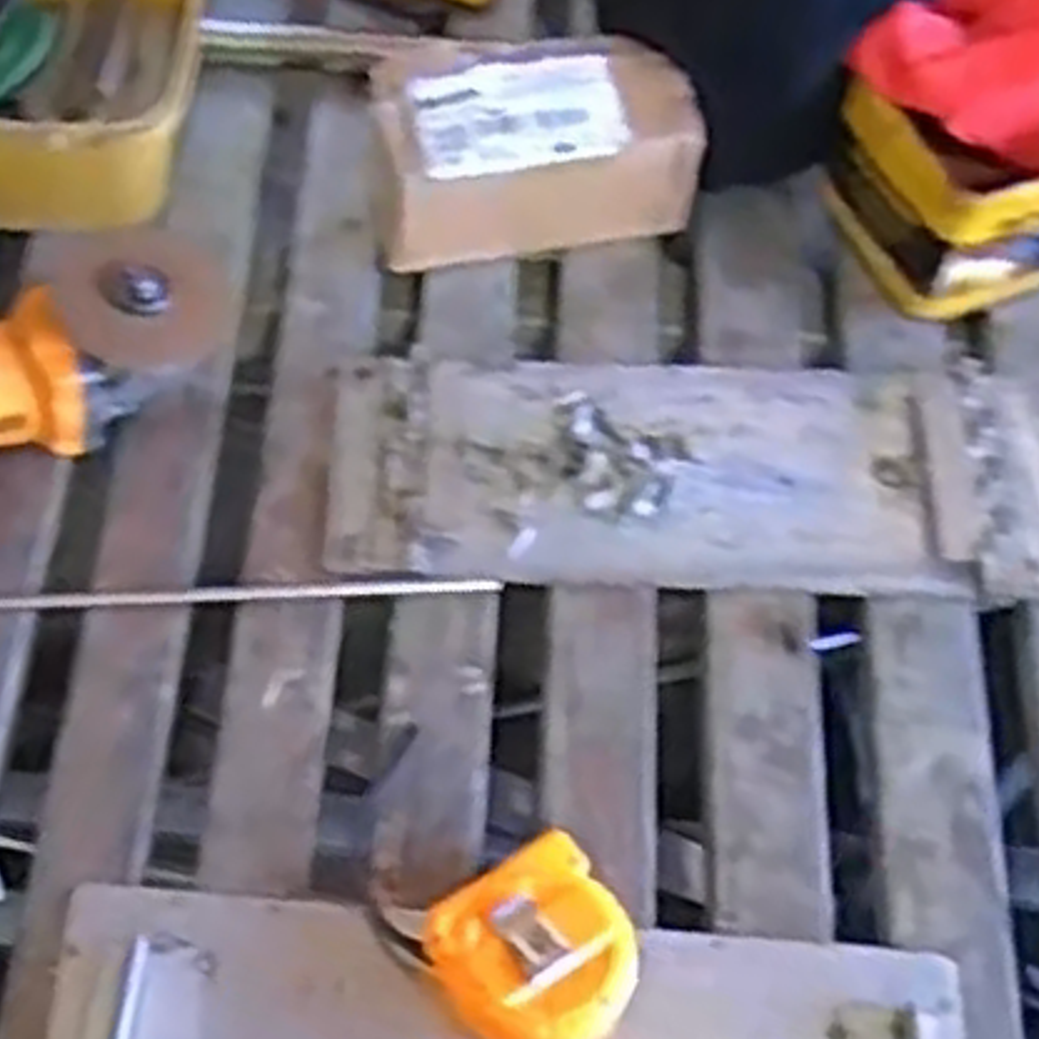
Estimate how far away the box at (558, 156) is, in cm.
85.7
